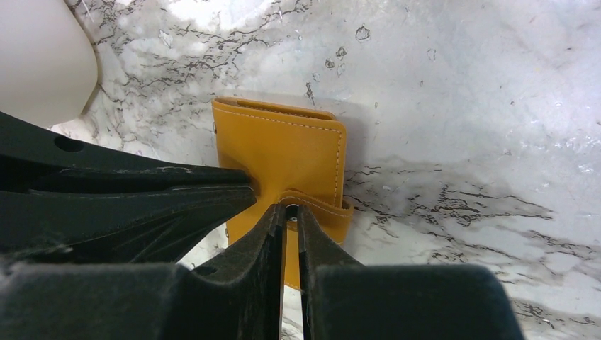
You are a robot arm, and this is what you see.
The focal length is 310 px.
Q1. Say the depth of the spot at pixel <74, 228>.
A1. 0.102 meters

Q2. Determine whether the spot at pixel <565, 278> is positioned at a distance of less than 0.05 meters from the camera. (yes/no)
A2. No

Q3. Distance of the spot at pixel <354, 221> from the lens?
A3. 0.162 meters

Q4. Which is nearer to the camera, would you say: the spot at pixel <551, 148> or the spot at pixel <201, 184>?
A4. The spot at pixel <551, 148>

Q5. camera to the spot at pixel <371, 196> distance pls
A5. 0.151 meters

